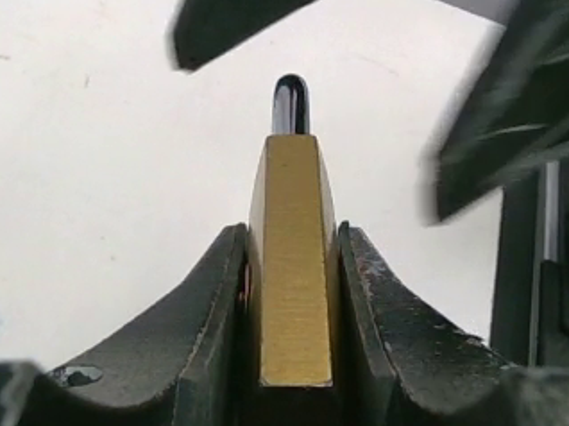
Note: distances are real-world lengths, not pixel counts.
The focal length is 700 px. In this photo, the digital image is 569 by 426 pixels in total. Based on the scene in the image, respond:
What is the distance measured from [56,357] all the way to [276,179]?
13.61 inches

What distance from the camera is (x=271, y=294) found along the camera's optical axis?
0.319 ft

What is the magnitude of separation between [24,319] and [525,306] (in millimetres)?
348

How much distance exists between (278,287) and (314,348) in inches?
0.41

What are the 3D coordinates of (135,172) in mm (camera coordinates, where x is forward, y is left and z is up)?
(507, 107, 29)

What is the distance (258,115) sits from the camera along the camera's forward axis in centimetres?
56.9

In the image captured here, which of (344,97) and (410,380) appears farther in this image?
(344,97)

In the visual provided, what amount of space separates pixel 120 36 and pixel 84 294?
0.242 m

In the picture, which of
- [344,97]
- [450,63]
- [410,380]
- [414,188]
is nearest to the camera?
[410,380]

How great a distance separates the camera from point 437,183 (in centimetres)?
13.8

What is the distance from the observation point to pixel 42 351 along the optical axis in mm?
418

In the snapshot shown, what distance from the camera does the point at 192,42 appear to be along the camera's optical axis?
197 millimetres

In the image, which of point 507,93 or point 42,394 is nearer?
point 42,394

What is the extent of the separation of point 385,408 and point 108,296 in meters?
0.394

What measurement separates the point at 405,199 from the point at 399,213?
0.050ft

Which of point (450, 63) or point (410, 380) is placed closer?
point (410, 380)

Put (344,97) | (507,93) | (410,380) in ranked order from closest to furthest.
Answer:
(410,380) < (507,93) < (344,97)

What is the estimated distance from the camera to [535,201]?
1.922ft

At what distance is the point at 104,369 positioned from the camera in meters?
0.078

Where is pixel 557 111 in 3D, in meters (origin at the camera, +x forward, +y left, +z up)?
(0.147, -0.058, 0.022)

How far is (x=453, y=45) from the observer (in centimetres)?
68.5

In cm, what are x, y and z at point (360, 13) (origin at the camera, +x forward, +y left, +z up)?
(67.9, -7.5, 19.7)

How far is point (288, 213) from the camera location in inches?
4.18
